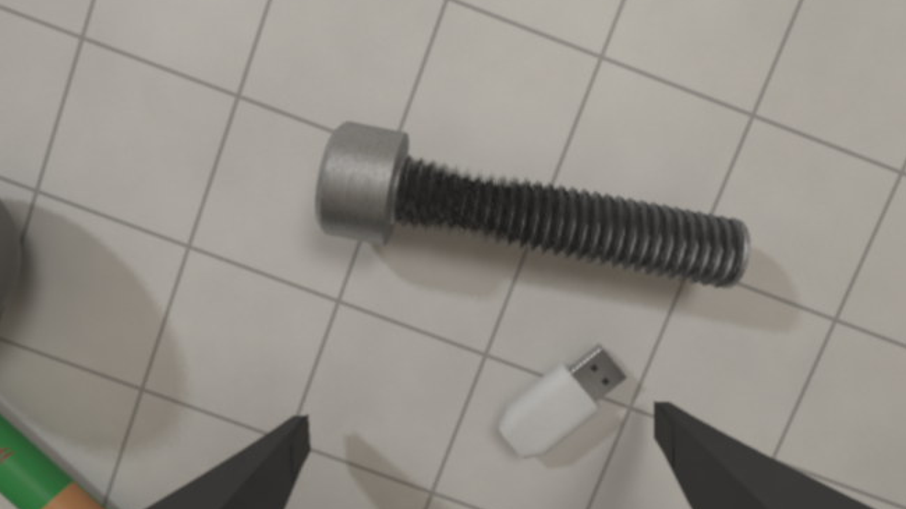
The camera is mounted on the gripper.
left or right of the jaws: the USB stick seen at <559, 403>
Answer in a sentence.
I'm going with right.
Distance, please: fingertips to the bolt seen at <549, 218>. I need it in cm. Tell me briefly.
6.6 centimetres, roughly.
How big is the gap between the gripper tips and pixel <14, 115>? I need it in cm. Answer in a sentence.
That's about 16.4 centimetres.
How much should the hand move in the plane normal to the approach direction to point right at pixel <731, 60>? I need it in cm. Tell me briefly.
Just 7.2 centimetres to the right and 10.5 centimetres up.
What up/down adjustment of the end effector, in its own frame, centers it on the USB stick seen at <559, 403>? I need it in cm. Tell me briefly.
0.7 centimetres up relative to the gripper axis.
